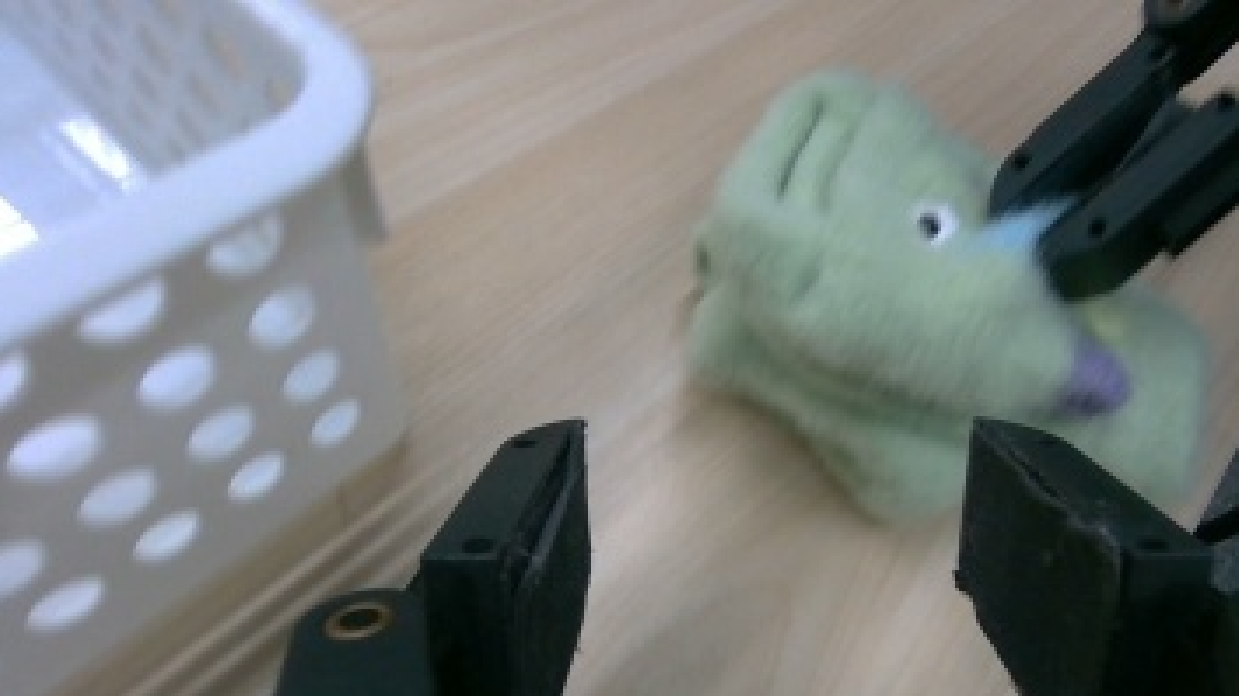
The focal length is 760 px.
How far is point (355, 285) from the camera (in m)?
0.113
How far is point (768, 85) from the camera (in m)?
0.239
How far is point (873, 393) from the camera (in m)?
0.137
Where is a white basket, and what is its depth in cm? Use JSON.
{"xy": [190, 407], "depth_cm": 10.3}
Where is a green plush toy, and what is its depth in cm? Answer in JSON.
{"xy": [883, 323], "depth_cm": 12.8}
